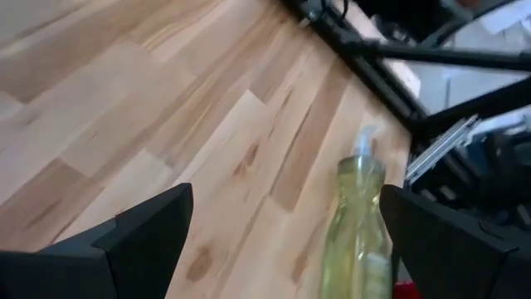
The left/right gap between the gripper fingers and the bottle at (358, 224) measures 9.6 cm right.
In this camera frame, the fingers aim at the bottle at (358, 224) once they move down.
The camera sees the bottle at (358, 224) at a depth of 31.5 cm.
